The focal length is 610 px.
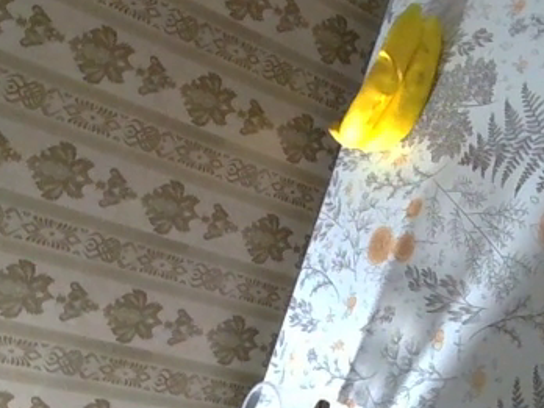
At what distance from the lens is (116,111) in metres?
0.727

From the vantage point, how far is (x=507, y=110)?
513mm

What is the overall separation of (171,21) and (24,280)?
1.139 ft

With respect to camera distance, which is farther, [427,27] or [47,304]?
[47,304]

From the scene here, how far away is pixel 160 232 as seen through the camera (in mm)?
760

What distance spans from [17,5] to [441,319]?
0.548 metres

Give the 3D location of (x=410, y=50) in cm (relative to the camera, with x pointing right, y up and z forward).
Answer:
(13.9, 15.3, 60.6)

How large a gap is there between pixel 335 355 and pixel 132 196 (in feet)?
1.013

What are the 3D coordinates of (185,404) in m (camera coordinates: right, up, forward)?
(-0.112, -0.259, 0.792)

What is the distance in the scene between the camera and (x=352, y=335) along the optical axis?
60.9cm

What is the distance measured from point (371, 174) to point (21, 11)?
0.421m

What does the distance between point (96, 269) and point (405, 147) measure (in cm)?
38.7

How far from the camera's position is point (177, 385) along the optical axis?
78.6 centimetres

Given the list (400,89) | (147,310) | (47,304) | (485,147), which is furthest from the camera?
(147,310)

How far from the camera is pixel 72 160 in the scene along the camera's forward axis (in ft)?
2.339

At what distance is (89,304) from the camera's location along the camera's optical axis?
2.411 ft

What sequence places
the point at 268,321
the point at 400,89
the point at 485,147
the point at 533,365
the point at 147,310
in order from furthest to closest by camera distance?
the point at 268,321, the point at 147,310, the point at 400,89, the point at 485,147, the point at 533,365

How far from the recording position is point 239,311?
81.0 cm

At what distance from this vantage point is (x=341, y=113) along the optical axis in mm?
841

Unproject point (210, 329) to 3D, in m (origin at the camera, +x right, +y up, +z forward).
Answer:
(-0.079, -0.163, 0.797)

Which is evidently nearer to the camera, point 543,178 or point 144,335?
point 543,178

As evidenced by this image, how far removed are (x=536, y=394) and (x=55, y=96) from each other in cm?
57.4

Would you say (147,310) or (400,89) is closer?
(400,89)
